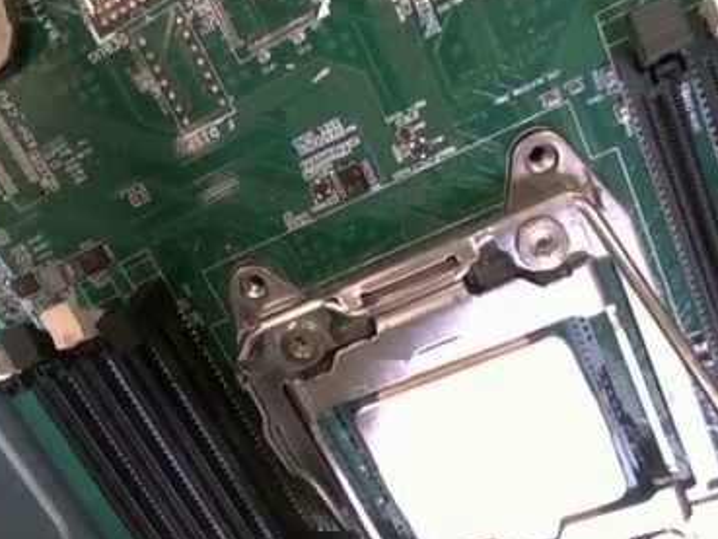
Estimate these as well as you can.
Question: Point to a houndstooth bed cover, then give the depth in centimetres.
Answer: This photo doesn't show any houndstooth bed cover.

Question: How far would I have to move to get from point (111, 337) to point (664, 183) in a straight line, in centimetres? A rough figure will do.
Answer: Somewhere around 10 cm.

